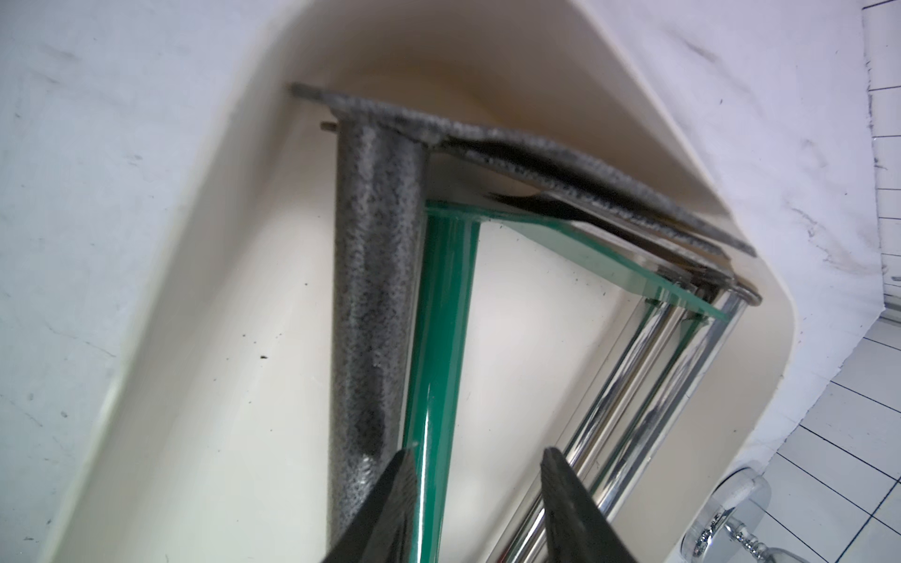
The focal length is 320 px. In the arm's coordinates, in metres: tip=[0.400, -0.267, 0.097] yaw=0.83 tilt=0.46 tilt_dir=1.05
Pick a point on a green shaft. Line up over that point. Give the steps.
Green shaft: at (433, 413)
Spot straight below the gripper: (426, 388)
Error right in the image ≈ 0.001 m
Error up in the image ≈ -0.011 m
Image right, in the arm's axes = (cos(yaw), sin(yaw)) = (cos(0.83), sin(0.83)) = (0.675, 0.738)
Image up, in the arm's axes = (-sin(yaw), cos(yaw)) = (-0.738, 0.675)
Move = error right · image right + error up · image up = 0.001 · (0.675, 0.738) + (-0.011) · (-0.738, 0.675) = (0.009, -0.007) m
Target = tip + move = (0.400, -0.267) + (0.009, -0.007) = (0.409, -0.274) m
Distance to move = √(0.009² + (-0.007)²) = 0.011 m
Lined up before the move (within 0.02 m)? 0.011 < 0.02, so yes
